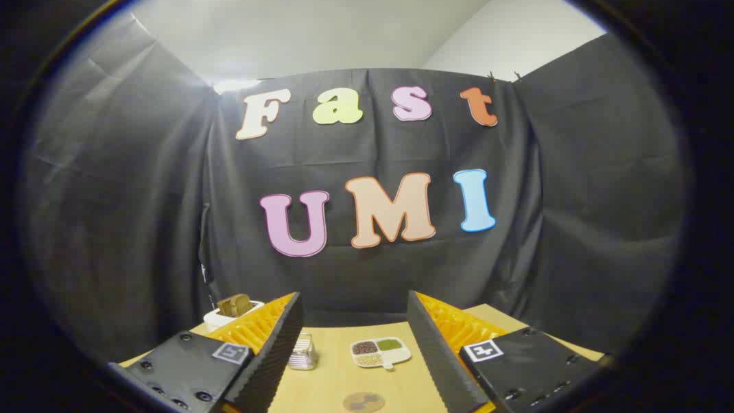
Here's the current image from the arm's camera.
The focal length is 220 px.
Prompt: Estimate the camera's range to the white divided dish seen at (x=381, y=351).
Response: 49.2 cm or so.

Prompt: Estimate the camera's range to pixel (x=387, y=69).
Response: 103.0 cm or so.

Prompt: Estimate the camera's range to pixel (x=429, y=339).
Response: 9.5 cm or so.

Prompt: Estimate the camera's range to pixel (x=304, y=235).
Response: 84.9 cm or so.

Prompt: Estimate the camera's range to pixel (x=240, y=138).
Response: 88.3 cm or so.

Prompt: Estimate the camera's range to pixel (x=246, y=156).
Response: 87.3 cm or so.

